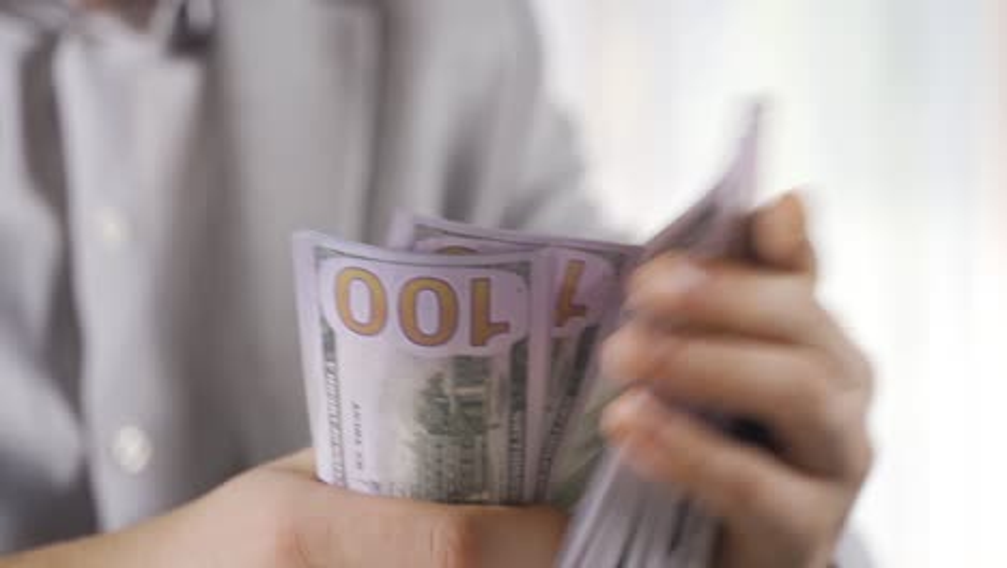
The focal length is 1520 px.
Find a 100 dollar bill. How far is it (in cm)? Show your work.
Position in the image: (564, 308)
Edge pixels: (495, 229), (592, 381)
Size in pixels = √((592 − 495)² + (381 − 229)²) = 180 px
Physical size ≈ 5.2 cm
Depth = focal length × physical size ÷ size in pixels = 1520 × 5.2 ÷ 180 = 43.9 cm
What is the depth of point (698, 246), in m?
0.418
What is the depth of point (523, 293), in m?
0.428
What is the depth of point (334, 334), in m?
0.435
